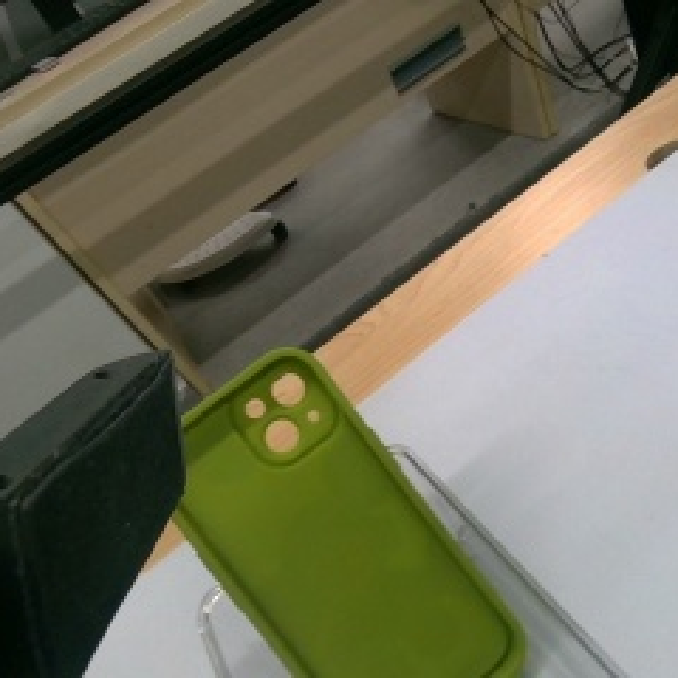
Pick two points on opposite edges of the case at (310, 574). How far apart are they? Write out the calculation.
True size ≈ 7.5 cm
Opposite edges: (250, 620), (417, 495)
Size in pixels = √((417 − 250)² + (620 − 495)²) = 209 px
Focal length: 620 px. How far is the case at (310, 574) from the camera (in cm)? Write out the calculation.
Depth = focal length × true size ÷ size in pixels = 620 × 7.5 ÷ 209 = 22.2 cm
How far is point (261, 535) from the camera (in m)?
0.230
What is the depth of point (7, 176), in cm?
84.8
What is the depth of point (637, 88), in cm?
140.0
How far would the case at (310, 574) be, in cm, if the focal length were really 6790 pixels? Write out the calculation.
Depth = focal length × true size ÷ size in pixels = 6790 × 7.5 ÷ 209 = 243.7 cm
